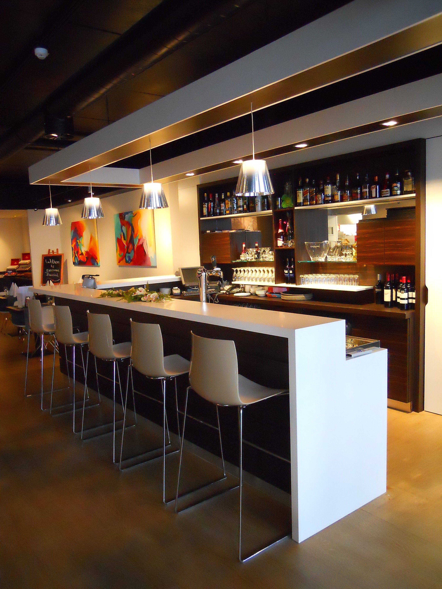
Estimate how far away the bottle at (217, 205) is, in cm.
650.4
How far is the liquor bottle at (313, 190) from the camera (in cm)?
516.6
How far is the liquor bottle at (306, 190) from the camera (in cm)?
523.7
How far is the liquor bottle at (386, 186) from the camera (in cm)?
453.8
